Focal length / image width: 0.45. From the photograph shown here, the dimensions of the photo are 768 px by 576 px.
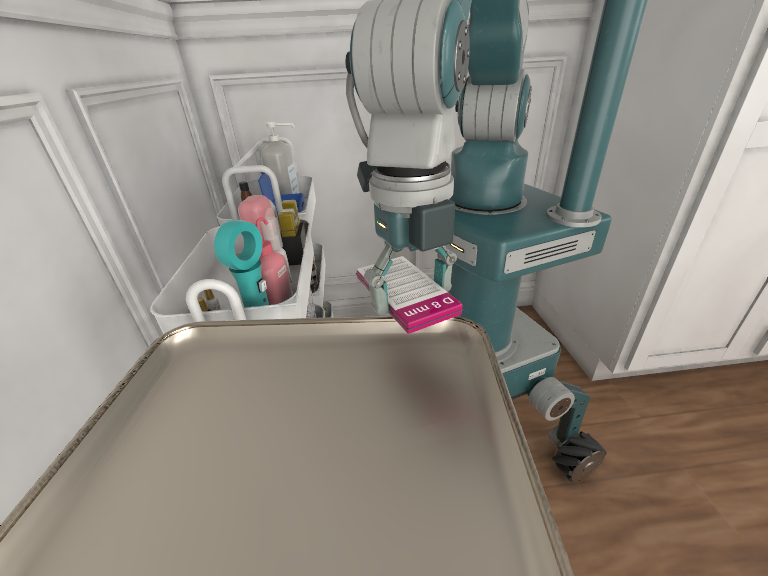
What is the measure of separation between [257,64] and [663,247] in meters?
1.365

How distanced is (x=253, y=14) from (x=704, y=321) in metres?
1.723

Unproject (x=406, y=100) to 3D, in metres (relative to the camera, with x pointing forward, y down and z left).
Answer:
(0.244, -0.126, -0.015)

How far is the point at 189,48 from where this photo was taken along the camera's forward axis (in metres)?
1.151

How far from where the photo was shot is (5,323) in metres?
0.507

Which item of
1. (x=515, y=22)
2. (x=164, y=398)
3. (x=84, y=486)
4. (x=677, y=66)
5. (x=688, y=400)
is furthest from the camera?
(x=688, y=400)

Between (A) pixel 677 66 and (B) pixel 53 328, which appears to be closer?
(B) pixel 53 328

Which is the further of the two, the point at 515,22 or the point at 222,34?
the point at 222,34

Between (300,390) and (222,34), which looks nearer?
(300,390)

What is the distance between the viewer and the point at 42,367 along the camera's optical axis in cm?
55.8

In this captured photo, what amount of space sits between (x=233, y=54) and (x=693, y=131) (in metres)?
1.335

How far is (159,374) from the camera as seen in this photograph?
40.3 centimetres

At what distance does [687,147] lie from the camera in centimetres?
91.8

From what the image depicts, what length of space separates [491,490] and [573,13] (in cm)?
151.8

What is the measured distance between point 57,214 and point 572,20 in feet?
5.075

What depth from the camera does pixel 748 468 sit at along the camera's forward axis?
42.97 inches

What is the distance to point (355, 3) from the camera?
44.09 inches

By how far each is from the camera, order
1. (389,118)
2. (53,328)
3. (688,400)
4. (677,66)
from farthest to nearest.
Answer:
(688,400)
(677,66)
(53,328)
(389,118)

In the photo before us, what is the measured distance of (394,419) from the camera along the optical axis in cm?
34.1

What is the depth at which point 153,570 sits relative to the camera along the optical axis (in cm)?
24.7

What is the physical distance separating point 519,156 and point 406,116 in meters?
0.465

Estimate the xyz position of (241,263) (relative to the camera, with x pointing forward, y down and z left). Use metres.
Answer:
(0.575, -0.039, 0.226)

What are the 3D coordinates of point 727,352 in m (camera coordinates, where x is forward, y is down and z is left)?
(1.255, 0.223, -1.190)
